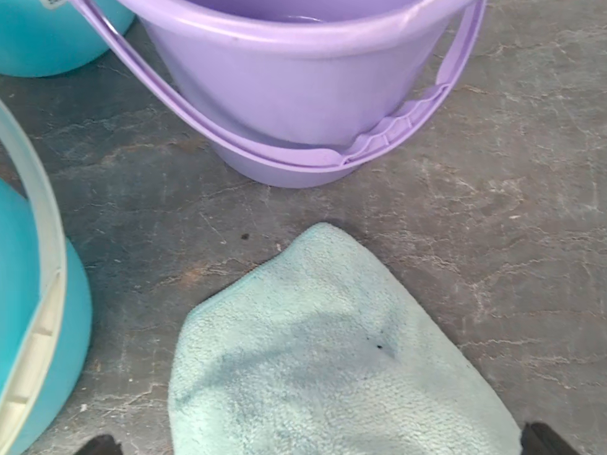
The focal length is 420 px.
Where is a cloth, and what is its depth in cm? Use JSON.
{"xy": [334, 428], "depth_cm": 24.6}
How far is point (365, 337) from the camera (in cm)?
28.5
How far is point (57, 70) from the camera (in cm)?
33.6
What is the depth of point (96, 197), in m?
0.320
